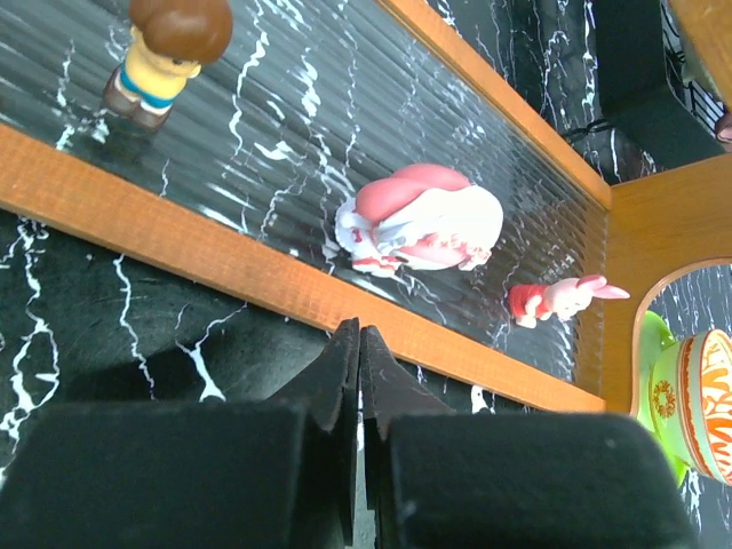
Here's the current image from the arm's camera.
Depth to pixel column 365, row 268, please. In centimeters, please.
18.8
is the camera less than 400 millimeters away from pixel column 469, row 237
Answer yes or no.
Yes.
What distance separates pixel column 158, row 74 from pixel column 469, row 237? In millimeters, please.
108
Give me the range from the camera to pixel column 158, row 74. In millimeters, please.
126
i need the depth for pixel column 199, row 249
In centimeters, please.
14.5
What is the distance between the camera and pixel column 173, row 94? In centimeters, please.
13.5
